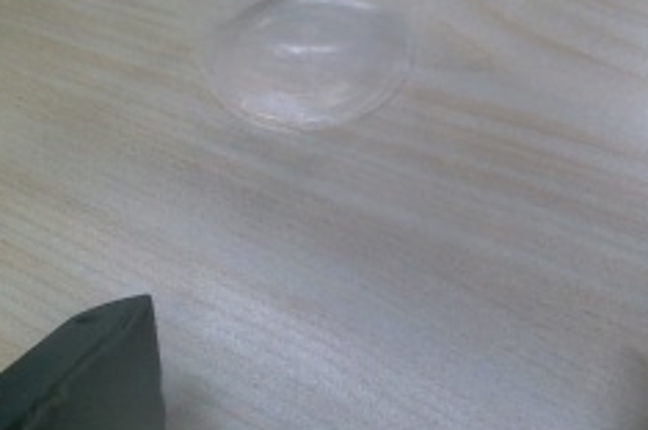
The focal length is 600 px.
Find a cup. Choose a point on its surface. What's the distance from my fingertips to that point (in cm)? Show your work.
Where the fingertips would meet: pixel (415, 323), depth ≈ 11.2 cm
Cup: pixel (301, 48), depth ≈ 14.7 cm
Ahead = object depth − fingertip depth = 14.7 − 11.2 = 3.5 cm
Right of the fingertips ≈ -2.5 cm
Down from the fingertips ≈ -6.6 cm
Distance = √(ahead² + right² + down²) = √(3.5² + (-2.5)² + (-6.6)²) = 7.9 cm
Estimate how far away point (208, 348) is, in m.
0.11
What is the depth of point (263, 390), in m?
0.11
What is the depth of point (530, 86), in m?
0.14
